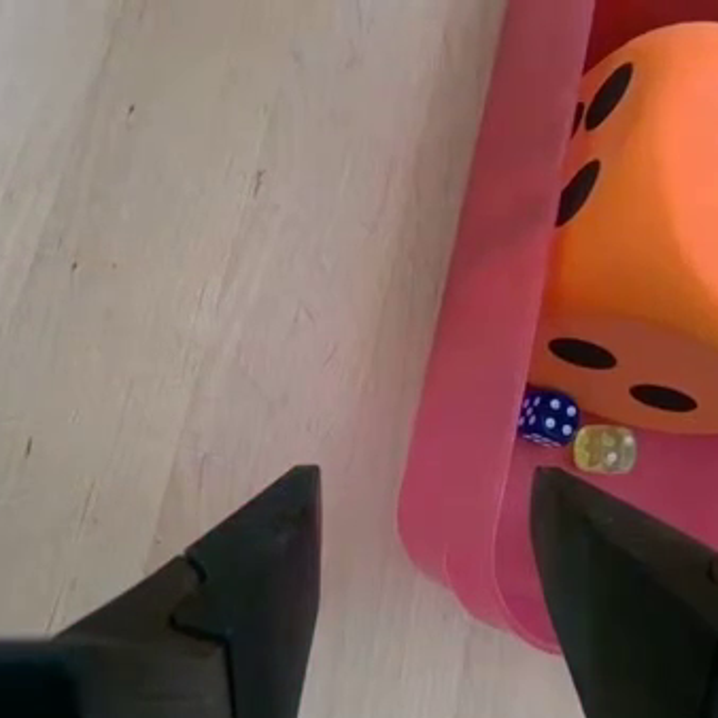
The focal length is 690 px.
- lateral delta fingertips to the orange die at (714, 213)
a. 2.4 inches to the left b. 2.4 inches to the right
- b. 2.4 inches to the right
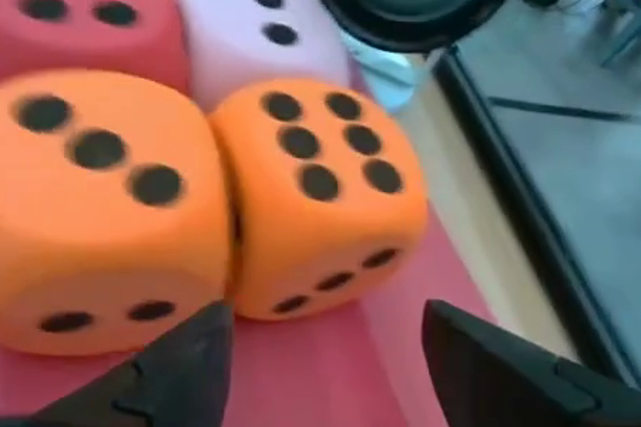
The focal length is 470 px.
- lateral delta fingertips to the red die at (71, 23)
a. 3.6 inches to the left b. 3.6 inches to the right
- a. 3.6 inches to the left
